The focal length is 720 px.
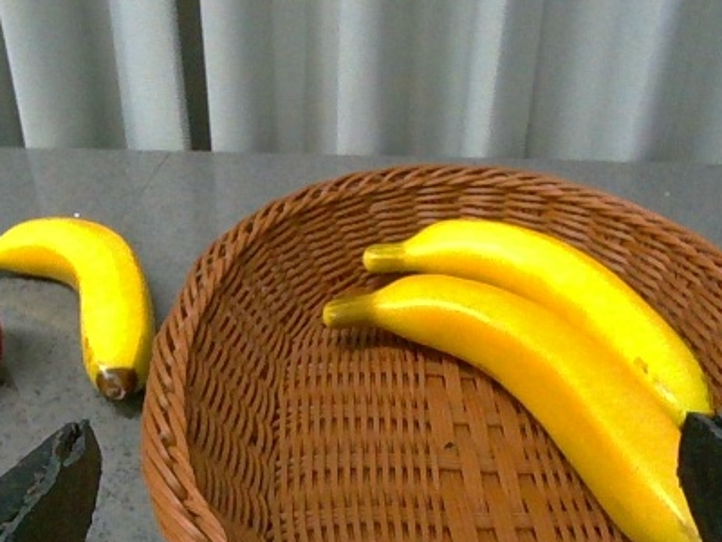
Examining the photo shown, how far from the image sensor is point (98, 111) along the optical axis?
0.646 metres

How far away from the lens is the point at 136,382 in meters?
0.329

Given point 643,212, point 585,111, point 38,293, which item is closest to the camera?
point 643,212

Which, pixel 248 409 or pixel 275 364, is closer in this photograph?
pixel 248 409

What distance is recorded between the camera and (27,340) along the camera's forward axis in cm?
38.1

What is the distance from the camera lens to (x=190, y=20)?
600 mm

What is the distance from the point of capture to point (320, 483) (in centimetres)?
28.9

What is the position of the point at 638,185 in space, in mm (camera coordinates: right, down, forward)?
(225, -70, 602)

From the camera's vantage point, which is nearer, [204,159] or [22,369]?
[22,369]

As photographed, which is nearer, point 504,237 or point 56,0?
point 504,237

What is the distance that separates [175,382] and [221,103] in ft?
1.370

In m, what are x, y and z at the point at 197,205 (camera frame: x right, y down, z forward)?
(-0.124, -0.050, 0.540)

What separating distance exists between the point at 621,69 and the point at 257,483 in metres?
0.496

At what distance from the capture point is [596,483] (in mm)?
278

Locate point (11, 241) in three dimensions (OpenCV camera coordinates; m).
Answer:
(-0.214, -0.018, 0.425)

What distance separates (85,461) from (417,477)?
0.718 ft

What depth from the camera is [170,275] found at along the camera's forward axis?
0.445m

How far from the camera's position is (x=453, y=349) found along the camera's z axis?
352 mm

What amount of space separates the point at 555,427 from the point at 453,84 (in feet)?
1.319

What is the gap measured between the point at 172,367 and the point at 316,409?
0.282 feet

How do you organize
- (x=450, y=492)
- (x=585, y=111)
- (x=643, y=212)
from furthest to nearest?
1. (x=585, y=111)
2. (x=643, y=212)
3. (x=450, y=492)

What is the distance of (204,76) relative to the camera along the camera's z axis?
2.055 feet

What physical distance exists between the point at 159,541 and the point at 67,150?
0.457m
